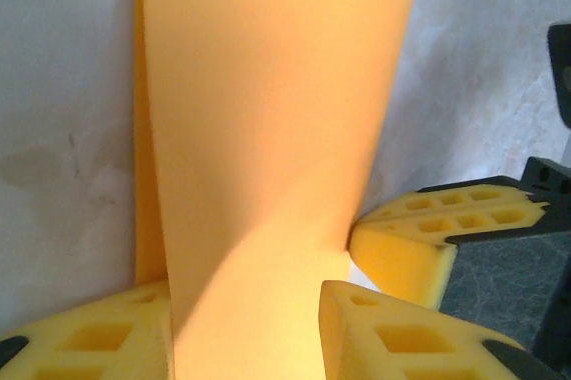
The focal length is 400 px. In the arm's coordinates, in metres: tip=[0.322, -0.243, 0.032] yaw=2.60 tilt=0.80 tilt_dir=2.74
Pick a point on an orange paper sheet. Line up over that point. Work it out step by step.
Orange paper sheet: pixel (278, 11)
Spot straight below the gripper: (217, 274)
Offset right in the picture ≈ 0.021 m
Offset up in the picture ≈ 0.064 m
Picture right, in the arm's axes = (cos(yaw), sin(yaw)) = (cos(2.60), sin(2.60)) = (-0.857, 0.516)
Picture up, in the arm's axes = (-sin(yaw), cos(yaw)) = (-0.516, -0.857)
Move = offset right × picture right + offset up × picture up = 0.021 × (-0.857, 0.516) + 0.064 × (-0.516, -0.857) = (-0.051, -0.044) m
Target = tip + move = (0.322, -0.243) + (-0.051, -0.044) = (0.271, -0.287) m
Length of the move = √((-0.051)² + (-0.044)²) = 0.067 m
Lined up to begin with (within 0.02 m)? 0.067 ≥ 0.02, so no
